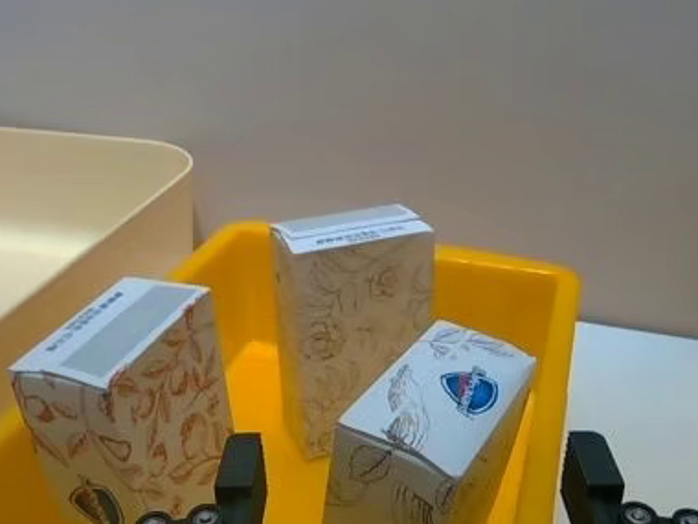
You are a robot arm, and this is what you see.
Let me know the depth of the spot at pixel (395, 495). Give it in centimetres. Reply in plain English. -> The spot at pixel (395, 495) lies at roughly 18.0 cm from the camera.
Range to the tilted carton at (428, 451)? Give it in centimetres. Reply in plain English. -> In this image, the depth of the tilted carton at (428, 451) is roughly 17.3 cm.
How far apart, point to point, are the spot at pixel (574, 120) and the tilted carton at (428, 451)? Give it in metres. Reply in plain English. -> The segment joining the spot at pixel (574, 120) and the tilted carton at (428, 451) has a length of 0.268 m.
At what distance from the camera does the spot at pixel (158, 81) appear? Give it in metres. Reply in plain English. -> From the viewpoint of this photo, the spot at pixel (158, 81) is 0.458 m away.
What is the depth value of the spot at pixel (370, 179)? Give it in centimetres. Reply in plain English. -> The spot at pixel (370, 179) appears at a camera distance of 44.2 cm.
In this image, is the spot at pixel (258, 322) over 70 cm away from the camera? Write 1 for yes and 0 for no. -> 0
